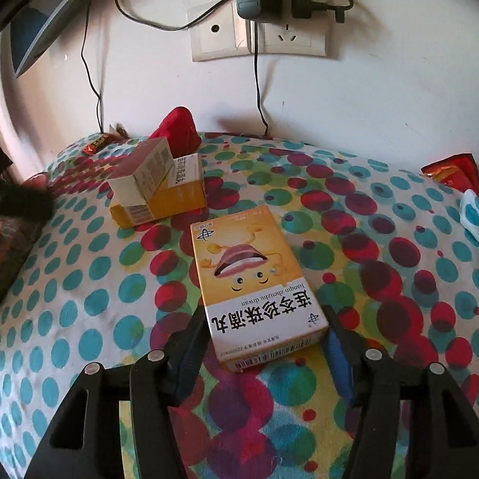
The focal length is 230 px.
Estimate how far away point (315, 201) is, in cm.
18.8
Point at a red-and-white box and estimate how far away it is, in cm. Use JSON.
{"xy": [142, 171], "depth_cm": 14.2}
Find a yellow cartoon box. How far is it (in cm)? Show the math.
Location: (254, 283)
Opposite edges: (203, 301), (302, 271)
Span in the image = √((302 − 203)² + (301 − 271)²) = 103 px
Real span ≈ 4.9 cm
Distance = focal length × real span ÷ span in the image = 230 × 4.9 ÷ 103 = 10.9 cm
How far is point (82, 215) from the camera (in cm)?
20.5
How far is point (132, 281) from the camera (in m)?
0.146
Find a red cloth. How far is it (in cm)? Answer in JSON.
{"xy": [176, 127], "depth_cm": 21.5}
